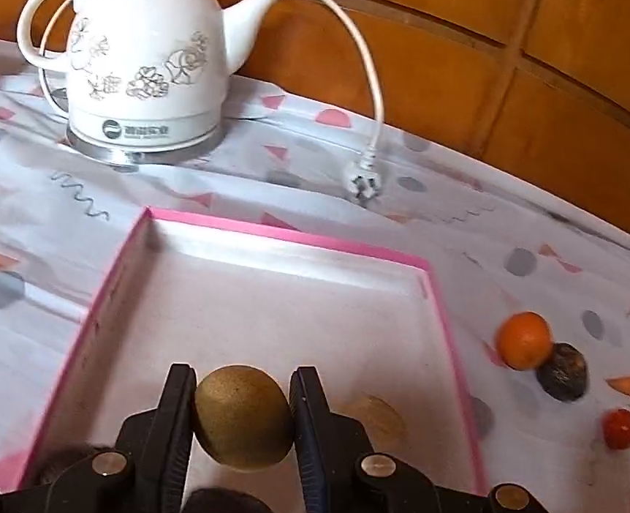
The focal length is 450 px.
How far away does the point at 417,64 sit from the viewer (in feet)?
1.451

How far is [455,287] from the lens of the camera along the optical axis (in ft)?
1.049

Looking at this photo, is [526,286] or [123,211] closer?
[123,211]

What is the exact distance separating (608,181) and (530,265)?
0.235 meters

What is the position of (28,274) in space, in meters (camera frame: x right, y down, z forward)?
(-0.170, 0.011, 0.228)

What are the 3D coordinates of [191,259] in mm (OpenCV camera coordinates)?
(-77, 2, 274)

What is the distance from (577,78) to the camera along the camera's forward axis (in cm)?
41.4

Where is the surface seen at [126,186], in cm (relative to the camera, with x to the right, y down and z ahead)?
(-14.0, -5.3, 31.2)

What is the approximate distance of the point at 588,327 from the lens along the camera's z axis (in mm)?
352

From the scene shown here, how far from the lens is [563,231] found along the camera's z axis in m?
0.464

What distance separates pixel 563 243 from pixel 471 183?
12.4 centimetres

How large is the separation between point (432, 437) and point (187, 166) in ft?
0.935

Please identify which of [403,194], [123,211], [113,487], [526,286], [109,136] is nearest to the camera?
[113,487]

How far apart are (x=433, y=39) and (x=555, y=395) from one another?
1.171ft

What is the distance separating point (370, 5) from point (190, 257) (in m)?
0.330

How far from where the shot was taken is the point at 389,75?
1.488ft

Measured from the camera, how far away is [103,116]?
0.324 m

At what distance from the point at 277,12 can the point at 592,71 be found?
0.358 m

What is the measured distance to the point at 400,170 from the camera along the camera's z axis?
1.501ft

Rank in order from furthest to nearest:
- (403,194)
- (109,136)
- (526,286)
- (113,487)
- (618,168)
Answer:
1. (618,168)
2. (403,194)
3. (526,286)
4. (109,136)
5. (113,487)

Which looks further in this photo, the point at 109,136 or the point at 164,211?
the point at 109,136

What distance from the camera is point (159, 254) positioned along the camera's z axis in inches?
10.57

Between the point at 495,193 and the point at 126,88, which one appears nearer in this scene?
the point at 126,88
